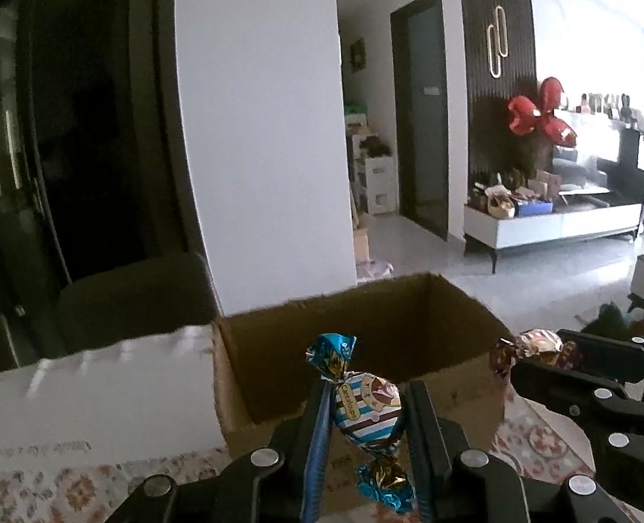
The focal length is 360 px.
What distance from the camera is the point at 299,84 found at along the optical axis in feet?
3.99

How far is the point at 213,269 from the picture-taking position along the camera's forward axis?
1.38 metres

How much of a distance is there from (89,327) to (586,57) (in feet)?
11.98

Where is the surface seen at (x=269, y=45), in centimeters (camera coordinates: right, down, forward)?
(-21.1, -78.6, 113.2)

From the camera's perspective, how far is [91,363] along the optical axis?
1.796 feet

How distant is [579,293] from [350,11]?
352.5cm

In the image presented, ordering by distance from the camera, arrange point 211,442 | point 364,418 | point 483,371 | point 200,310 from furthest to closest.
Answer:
1. point 200,310
2. point 211,442
3. point 483,371
4. point 364,418

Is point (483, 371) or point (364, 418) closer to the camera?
point (364, 418)

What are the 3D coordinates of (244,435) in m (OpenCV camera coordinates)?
(-0.052, 0.108, 0.206)

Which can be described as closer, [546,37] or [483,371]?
[483,371]

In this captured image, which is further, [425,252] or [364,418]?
[425,252]

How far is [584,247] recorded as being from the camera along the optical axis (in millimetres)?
2493

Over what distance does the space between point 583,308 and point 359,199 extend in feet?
8.21

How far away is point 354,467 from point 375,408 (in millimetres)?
179

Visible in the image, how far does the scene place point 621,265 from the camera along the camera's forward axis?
2.14 metres

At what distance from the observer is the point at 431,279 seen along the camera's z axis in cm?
36.8

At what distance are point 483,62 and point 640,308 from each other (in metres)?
1.86

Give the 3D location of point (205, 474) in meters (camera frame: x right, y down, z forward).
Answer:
(-0.136, 0.226, 0.330)

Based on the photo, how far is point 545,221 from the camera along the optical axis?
212.9 centimetres

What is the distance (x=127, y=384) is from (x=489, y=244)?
2215mm

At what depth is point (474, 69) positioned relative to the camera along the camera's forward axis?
204.3 centimetres

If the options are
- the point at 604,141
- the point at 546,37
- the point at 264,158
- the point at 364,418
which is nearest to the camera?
the point at 364,418

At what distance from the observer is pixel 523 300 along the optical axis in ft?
6.13
